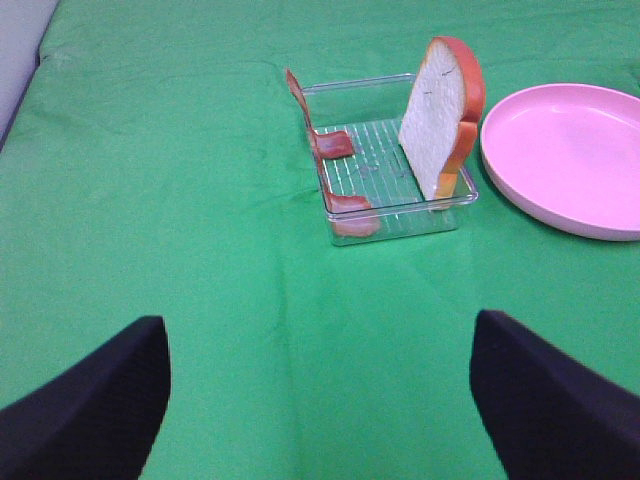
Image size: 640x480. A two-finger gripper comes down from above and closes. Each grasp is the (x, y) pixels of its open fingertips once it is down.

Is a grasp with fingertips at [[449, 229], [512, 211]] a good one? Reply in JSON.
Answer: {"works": false, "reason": "slips"}

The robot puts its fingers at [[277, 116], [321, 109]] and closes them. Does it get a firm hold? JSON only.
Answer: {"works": false, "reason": "off_balance"}

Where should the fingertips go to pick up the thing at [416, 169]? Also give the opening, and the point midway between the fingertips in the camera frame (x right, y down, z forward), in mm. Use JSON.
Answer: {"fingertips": [[295, 191], [340, 183]], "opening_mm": 45, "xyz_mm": [0, -29, 471]}

